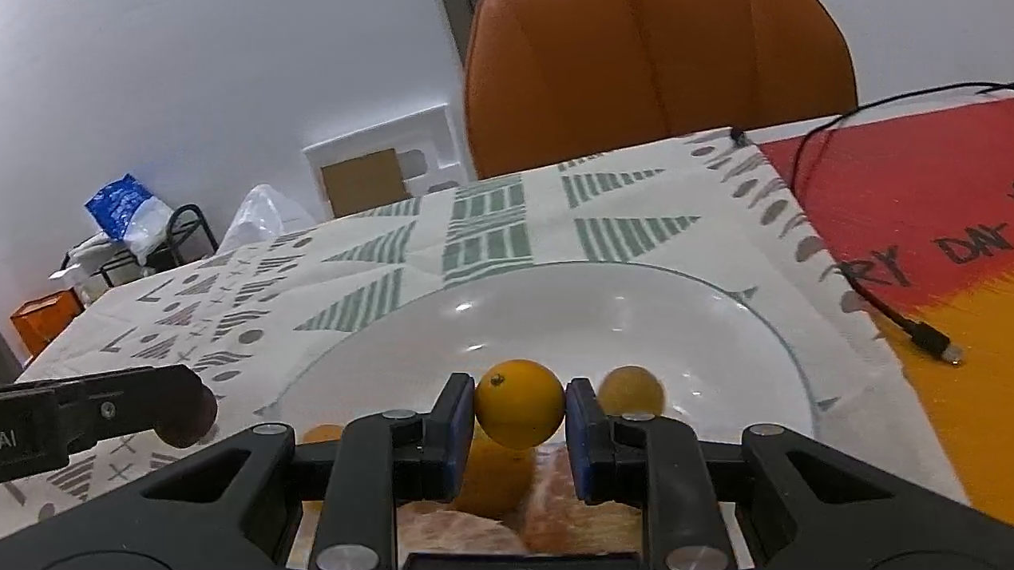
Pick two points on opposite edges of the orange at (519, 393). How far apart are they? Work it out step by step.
True size ~ 2.0 cm
Opposite edges: (519, 360), (519, 449)
Size in pixels = 449 - 360 = 89 px
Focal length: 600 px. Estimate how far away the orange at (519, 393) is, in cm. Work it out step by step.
Depth = focal length * true size / size in pixels = 600 * 2.0 / 89 = 13.5 cm
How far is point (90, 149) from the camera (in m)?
1.755
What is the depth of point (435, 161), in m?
1.758
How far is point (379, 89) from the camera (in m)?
1.686
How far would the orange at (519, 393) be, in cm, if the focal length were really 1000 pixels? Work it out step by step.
Depth = focal length * true size / size in pixels = 1000 * 2.0 / 89 = 22.5 cm
